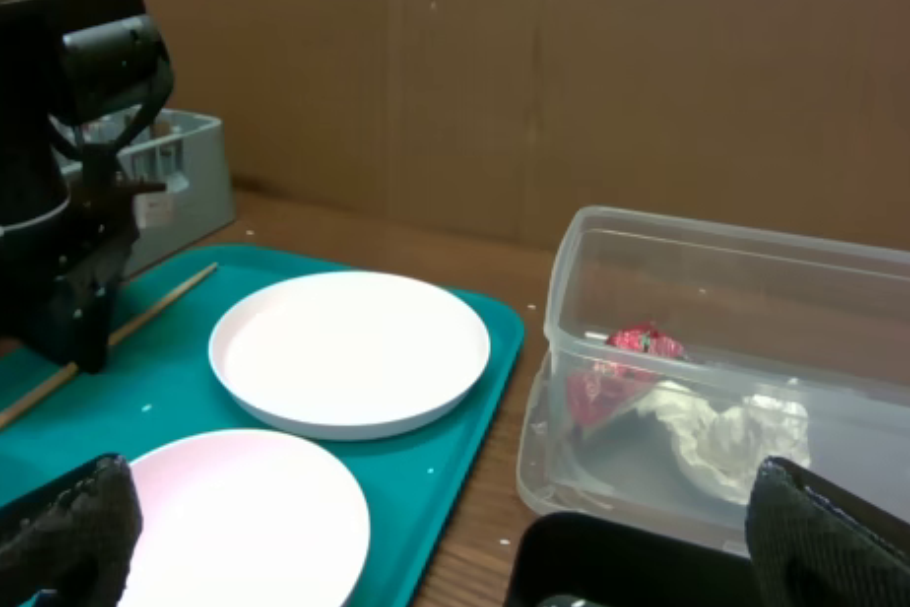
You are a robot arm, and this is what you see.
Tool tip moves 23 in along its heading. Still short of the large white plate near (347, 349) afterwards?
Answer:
No
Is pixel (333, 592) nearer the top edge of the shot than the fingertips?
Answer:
No
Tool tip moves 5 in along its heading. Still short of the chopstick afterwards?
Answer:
Yes
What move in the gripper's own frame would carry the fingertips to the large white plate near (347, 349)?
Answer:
Left: 2.6 in; down: 6.8 in; forward: 12.0 in
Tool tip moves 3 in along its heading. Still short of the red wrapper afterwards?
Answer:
Yes
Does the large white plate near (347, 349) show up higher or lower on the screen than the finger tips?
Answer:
Higher
